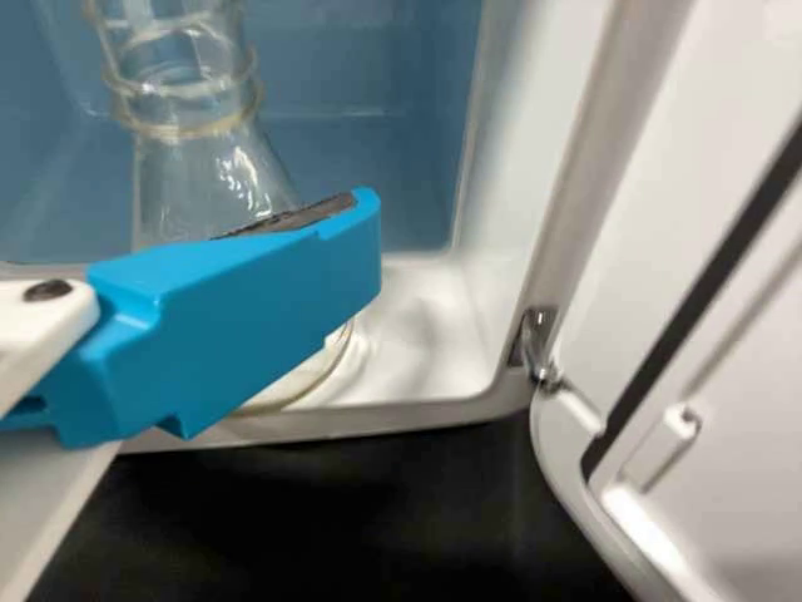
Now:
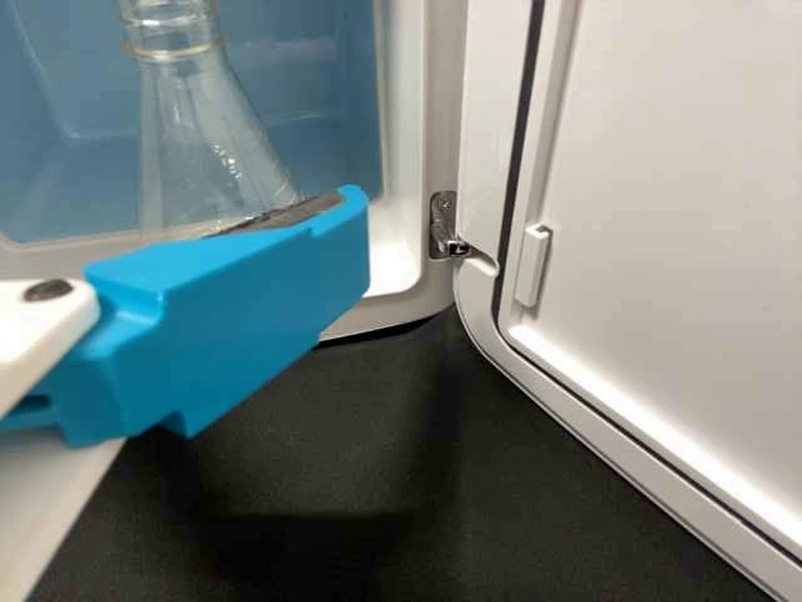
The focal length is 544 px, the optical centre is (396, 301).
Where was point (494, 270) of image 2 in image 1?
[597, 424]
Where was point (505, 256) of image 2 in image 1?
[623, 423]
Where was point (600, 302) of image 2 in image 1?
[753, 532]
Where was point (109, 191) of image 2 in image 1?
[127, 197]
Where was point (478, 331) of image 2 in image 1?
[553, 471]
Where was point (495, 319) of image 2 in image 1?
[585, 475]
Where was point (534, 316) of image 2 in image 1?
[643, 493]
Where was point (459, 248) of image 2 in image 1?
[551, 385]
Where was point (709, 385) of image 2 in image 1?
out of view
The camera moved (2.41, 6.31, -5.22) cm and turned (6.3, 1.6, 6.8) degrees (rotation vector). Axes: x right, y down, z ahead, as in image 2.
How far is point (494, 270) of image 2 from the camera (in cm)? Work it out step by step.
Same point in image 1: (597, 424)
Lens distortion: small
Corrected for the turn = (597, 424) rotated by (-6.3, -1.6, -6.8) degrees = (602, 462)
Parallax in y = 462 − 270 = 192 px
Pixels from centre = 462 − 301 = 161 px
Depth = (focal length × move down − pixels from centre × move ahead) / parallax = (544 × 6.31 − 161 × (-5.22)) / 192 = (3432.64 − (-840.42)) / 192 = 4273.06 / 192 = 22.3 cm
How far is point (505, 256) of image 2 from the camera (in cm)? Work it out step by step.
Same point in image 1: (623, 423)
Lens distortion: small
Corrected for the turn = (623, 423) rotated by (-6.3, -1.6, -6.8) degrees = (628, 458)
Parallax in y = 458 − 256 = 202 px
Pixels from centre = 458 − 301 = 157 px
Depth = (focal length × move down − pixels from centre × move ahead) / parallax = (544 × 6.31 − 157 × (-5.22)) / 202 = (3432.64 − (-819.54)) / 202 = 4252.18 / 202 = 21.1 cm
